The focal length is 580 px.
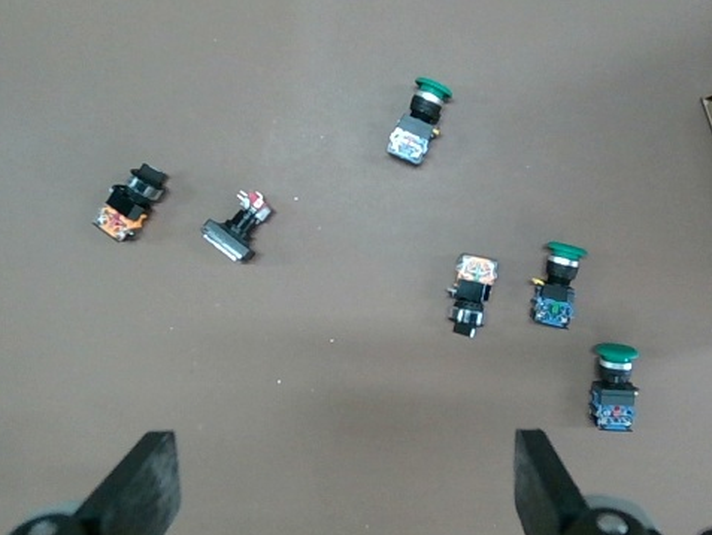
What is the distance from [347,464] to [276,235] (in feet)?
0.784

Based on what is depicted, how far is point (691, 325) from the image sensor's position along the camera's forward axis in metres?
0.550

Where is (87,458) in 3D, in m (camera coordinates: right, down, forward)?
(-0.275, 0.194, 0.611)

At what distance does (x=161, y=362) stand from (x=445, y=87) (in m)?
0.390

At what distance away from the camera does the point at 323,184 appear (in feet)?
1.874

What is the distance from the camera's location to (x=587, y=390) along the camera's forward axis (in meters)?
0.562

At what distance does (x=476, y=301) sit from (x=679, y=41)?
0.321 metres

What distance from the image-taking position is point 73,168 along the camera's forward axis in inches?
23.30

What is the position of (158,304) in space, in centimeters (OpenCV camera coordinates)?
(-19.8, 3.6, 59.4)

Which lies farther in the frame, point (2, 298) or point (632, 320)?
point (2, 298)

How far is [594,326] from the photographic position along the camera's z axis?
558 mm

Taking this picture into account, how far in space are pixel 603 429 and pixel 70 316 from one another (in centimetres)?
53.8

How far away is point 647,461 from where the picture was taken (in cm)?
56.2

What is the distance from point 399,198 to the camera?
0.566 meters

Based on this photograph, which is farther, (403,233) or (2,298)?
(2,298)

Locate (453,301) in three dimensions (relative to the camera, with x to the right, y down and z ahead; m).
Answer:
(0.096, 0.033, 0.568)

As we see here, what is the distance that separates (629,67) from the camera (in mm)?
538

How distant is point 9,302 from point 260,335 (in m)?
0.262

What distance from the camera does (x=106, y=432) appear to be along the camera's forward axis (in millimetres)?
608

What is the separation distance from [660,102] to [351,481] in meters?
0.482
